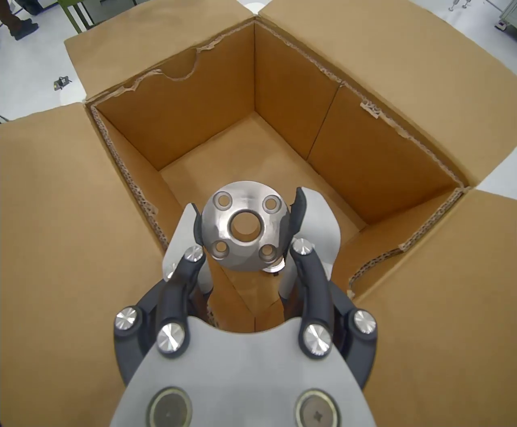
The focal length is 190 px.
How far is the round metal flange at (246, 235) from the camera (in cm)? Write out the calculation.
Physical size ≈ 5.5 cm
Edges: (246, 180), (246, 271)
Size in the image = 271 - 180 = 91 px
Distance from the camera = focal length * physical size / size in the image = 190 * 5.5 / 91 = 11.5 cm
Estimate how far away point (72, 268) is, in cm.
12.1
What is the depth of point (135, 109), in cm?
22.2
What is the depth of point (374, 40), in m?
0.183
